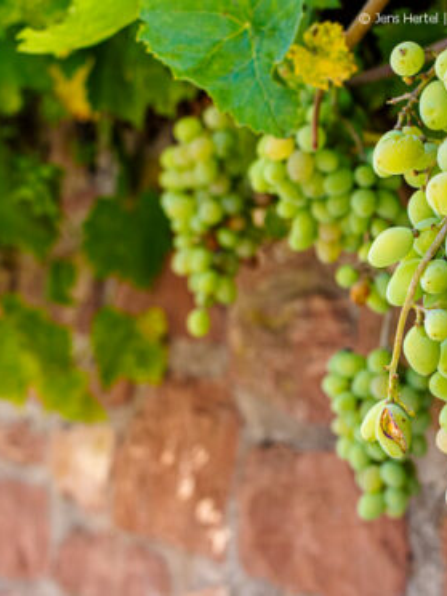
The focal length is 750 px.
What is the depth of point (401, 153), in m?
0.416
